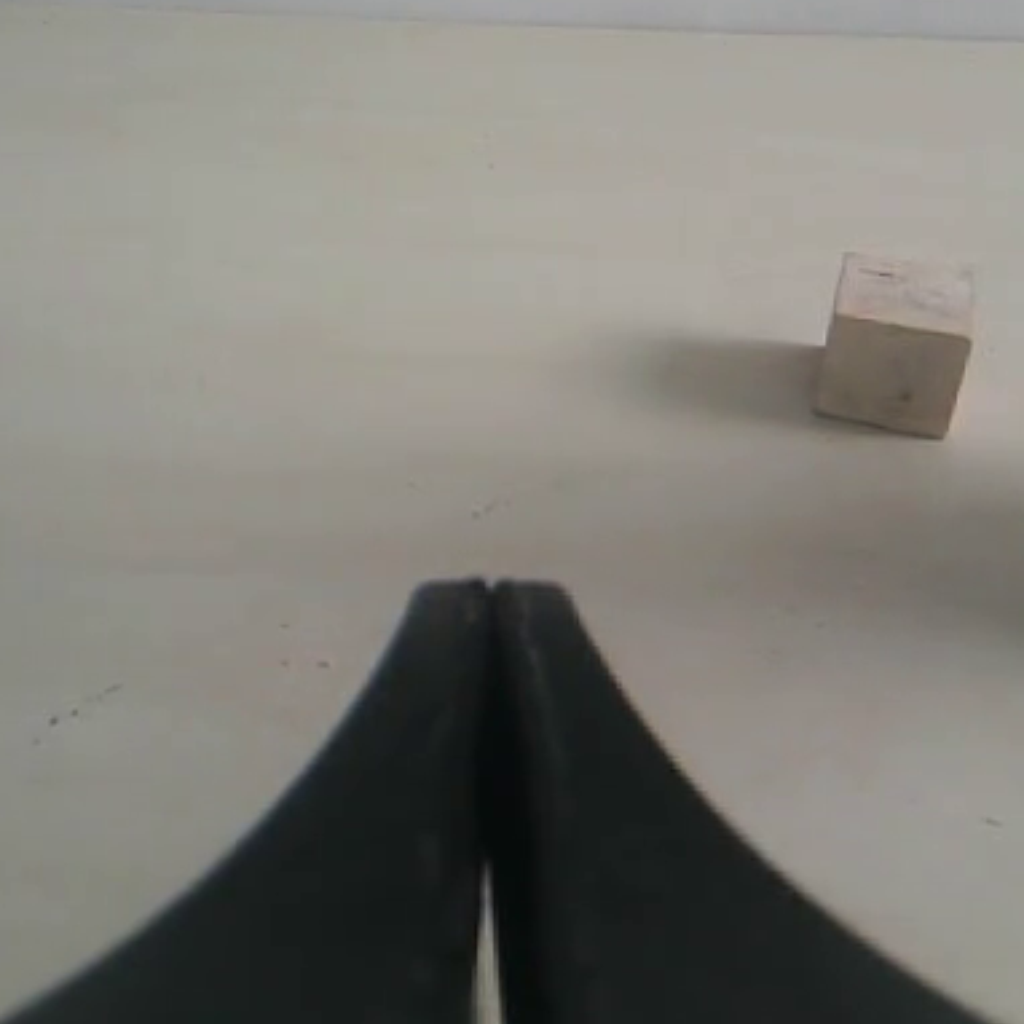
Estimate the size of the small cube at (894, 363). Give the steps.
True size ≈ 5.2 cm
Opposite edges: (882, 425), (915, 262)
Apparent size = sqrt((915 - 882)^2 + (425 - 262)^2) = 166 px
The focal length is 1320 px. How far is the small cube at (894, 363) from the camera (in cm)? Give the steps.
Distance = focal length * true size / apparent size = 1320 * 5.2 / 166 = 41.3 cm
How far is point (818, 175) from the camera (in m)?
0.545
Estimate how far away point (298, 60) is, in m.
0.628
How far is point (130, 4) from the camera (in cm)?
67.7
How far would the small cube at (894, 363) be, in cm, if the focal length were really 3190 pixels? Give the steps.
Distance = focal length * true size / apparent size = 3190 * 5.2 / 166 = 99.9 cm
